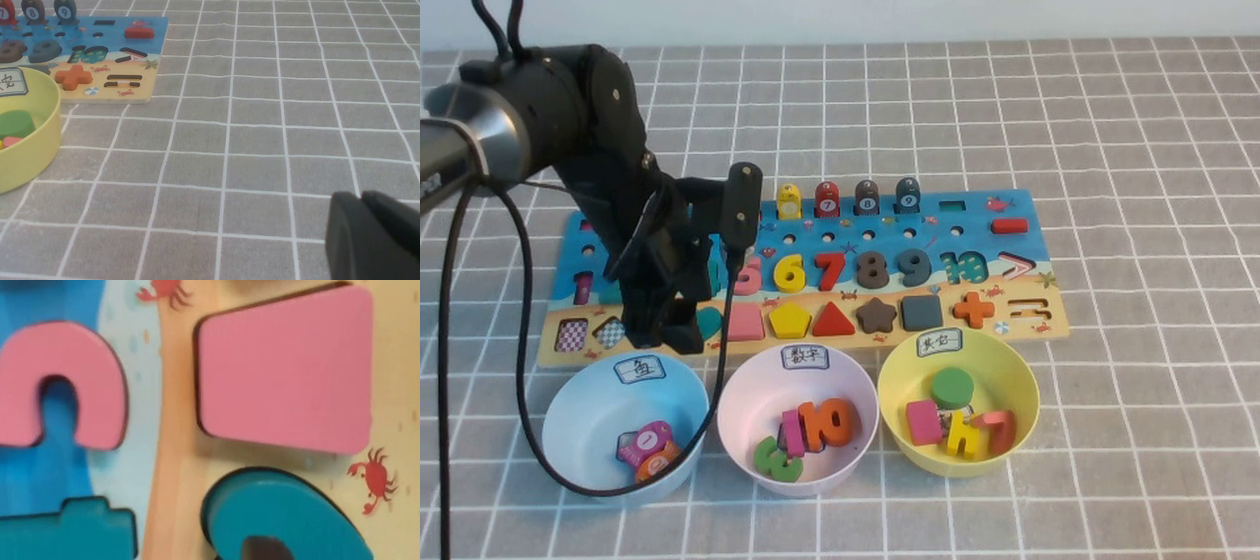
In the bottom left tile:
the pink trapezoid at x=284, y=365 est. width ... 3.4 centimetres
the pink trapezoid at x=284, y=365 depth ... 12.7 centimetres
